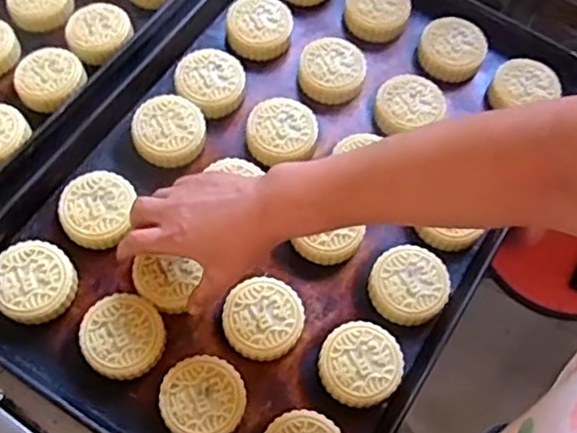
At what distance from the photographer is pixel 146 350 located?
0.528 meters

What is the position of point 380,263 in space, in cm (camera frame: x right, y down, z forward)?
(8.5, 4.4, 58.3)

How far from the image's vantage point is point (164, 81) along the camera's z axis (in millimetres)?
683

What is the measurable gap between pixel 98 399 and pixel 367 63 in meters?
0.444

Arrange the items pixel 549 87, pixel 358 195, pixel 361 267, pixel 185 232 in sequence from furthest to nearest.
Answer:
pixel 549 87 → pixel 361 267 → pixel 185 232 → pixel 358 195

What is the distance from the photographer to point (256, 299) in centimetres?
55.6

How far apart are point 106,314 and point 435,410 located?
3.278 ft

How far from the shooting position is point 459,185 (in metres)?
0.394

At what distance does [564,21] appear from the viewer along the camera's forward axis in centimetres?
99.4

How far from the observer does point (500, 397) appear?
1.365 metres

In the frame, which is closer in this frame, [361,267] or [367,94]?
[361,267]

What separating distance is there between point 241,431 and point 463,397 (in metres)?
0.965

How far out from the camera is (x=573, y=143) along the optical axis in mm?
348

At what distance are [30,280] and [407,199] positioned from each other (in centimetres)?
33.9

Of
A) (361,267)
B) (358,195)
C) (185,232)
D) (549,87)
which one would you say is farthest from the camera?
(549,87)

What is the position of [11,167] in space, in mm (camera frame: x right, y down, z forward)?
(-282, -49, 646)

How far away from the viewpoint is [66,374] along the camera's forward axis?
0.534m

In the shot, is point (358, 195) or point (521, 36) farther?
point (521, 36)

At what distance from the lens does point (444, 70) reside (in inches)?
27.77

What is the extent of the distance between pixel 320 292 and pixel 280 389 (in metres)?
0.098

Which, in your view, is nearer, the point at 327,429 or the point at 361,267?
the point at 327,429

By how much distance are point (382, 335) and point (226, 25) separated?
37.7cm

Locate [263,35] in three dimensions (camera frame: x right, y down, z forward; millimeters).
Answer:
(-27, -192, 692)
